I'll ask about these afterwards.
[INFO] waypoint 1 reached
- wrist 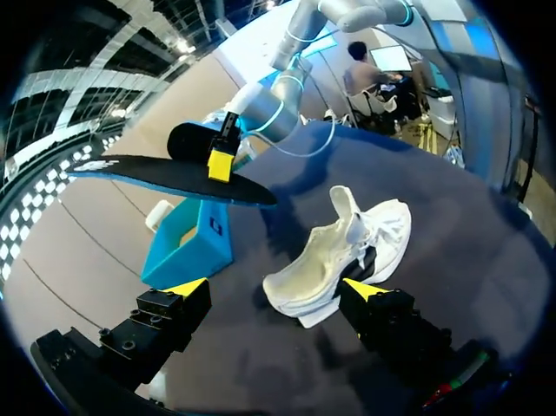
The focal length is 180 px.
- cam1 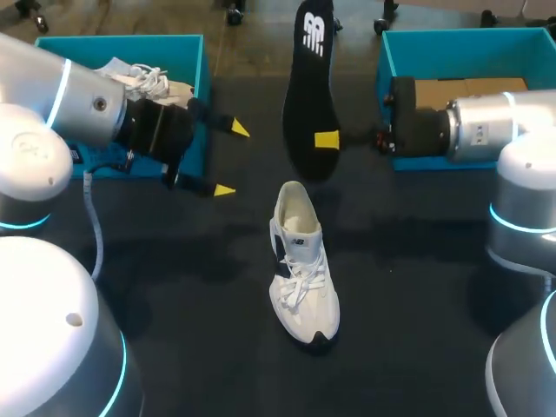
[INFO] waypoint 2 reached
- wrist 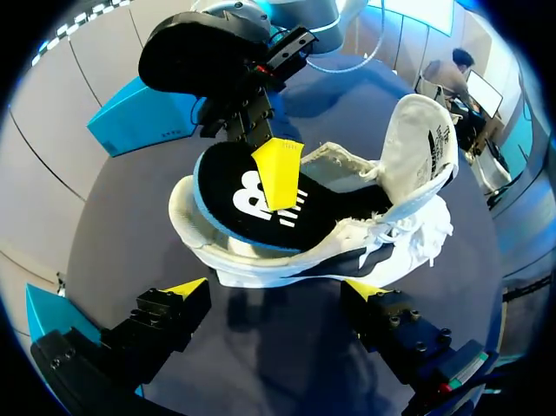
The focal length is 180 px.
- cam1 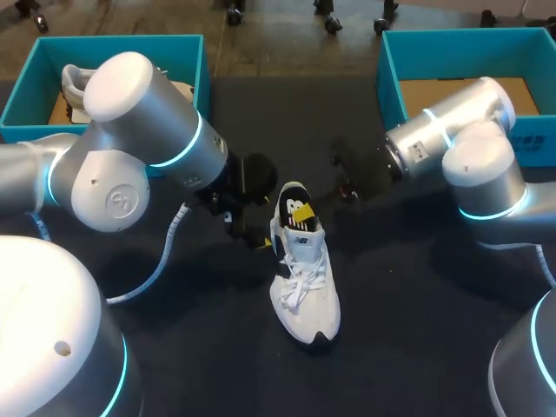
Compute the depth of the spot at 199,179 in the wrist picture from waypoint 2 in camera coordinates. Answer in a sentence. Measured from the camera, the spot at 199,179 in the wrist picture from waypoint 2 is 0.084 m away.
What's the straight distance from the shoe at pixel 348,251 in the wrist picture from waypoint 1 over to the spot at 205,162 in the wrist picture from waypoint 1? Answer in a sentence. The segment joining the shoe at pixel 348,251 in the wrist picture from waypoint 1 and the spot at 205,162 in the wrist picture from waypoint 1 has a length of 0.245 m.
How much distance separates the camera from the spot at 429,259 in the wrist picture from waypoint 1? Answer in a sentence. The depth of the spot at 429,259 in the wrist picture from waypoint 1 is 0.228 m.
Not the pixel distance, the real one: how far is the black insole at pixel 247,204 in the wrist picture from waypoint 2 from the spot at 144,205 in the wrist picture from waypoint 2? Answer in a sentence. The 3D distance between the black insole at pixel 247,204 in the wrist picture from waypoint 2 and the spot at 144,205 in the wrist picture from waypoint 2 comes to 0.260 m.
